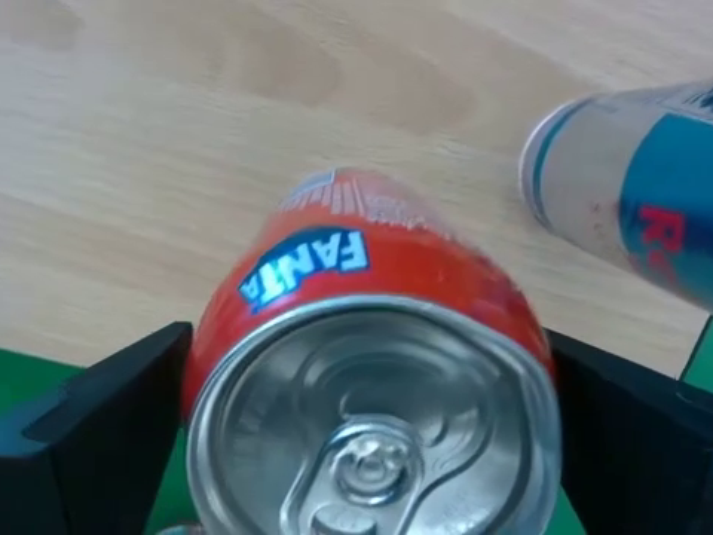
Suppose the robot is aiming for the blue can @ (676, 177) but is positioned above the Fanta can @ (367, 357) by mistake. To fix this, should it move left or right?
right
To correct an aim that landed on the blue can @ (676, 177) when the Fanta can @ (367, 357) was the target, which way in the image should it move, left or right?
left
